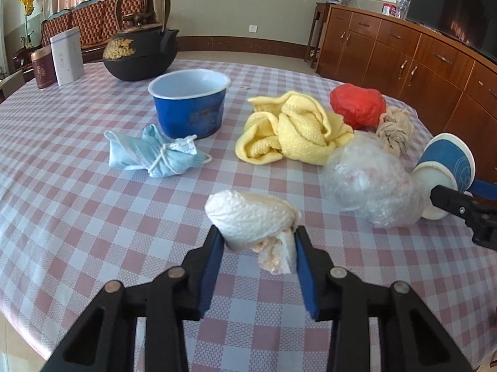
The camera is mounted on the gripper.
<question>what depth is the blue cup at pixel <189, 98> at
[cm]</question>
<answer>17.3</answer>
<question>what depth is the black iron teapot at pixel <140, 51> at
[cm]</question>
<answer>27.1</answer>
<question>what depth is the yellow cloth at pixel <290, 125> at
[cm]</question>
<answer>17.5</answer>
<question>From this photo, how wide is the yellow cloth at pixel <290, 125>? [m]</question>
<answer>0.058</answer>
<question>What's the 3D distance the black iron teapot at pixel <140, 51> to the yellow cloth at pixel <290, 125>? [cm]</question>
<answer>28.1</answer>
